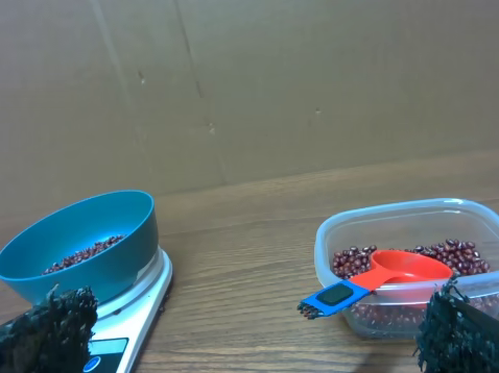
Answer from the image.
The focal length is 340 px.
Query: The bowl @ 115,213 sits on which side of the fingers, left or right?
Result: left
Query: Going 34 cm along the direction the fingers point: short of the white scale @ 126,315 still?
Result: no
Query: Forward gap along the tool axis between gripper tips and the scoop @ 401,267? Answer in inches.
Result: about 6.2 in
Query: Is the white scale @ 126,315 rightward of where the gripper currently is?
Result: no
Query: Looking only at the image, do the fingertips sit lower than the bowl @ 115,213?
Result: yes
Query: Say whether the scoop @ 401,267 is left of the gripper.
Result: no
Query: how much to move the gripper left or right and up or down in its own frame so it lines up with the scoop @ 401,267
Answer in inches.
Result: right: 4.5 in, then down: 4.3 in
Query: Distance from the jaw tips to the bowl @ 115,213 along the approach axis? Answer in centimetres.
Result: about 31.6 cm
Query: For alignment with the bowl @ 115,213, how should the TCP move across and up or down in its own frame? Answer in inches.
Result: left: 7.7 in, then down: 5.8 in
